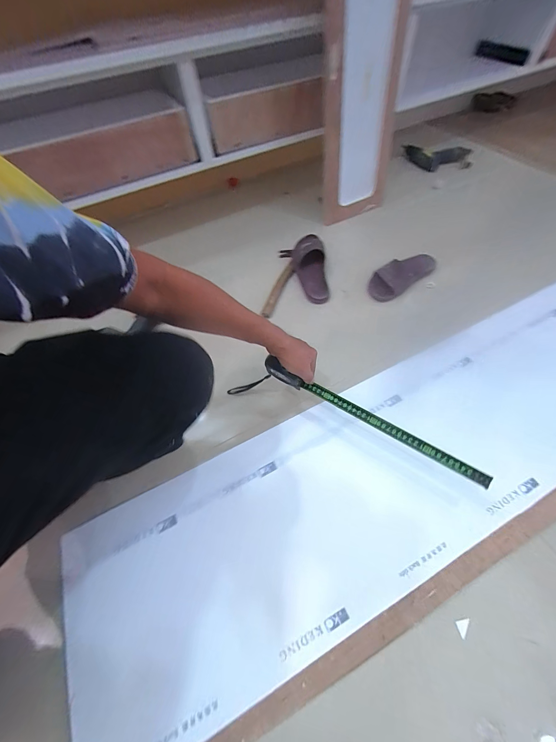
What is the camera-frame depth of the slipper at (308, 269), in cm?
84.4
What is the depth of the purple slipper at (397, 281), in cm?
82.5
